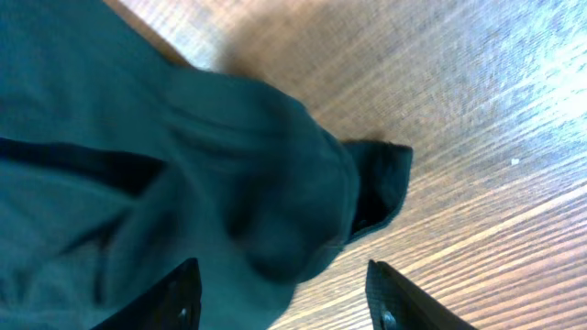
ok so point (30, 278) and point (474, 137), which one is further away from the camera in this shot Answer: Point (30, 278)
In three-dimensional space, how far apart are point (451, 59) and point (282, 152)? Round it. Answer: Approximately 7 centimetres
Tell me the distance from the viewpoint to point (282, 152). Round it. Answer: Approximately 12 centimetres
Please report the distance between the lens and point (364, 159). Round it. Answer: Approximately 12 centimetres
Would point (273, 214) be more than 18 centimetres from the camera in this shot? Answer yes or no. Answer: No
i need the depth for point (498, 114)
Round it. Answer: Approximately 11 centimetres
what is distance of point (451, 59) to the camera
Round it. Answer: Approximately 10 centimetres
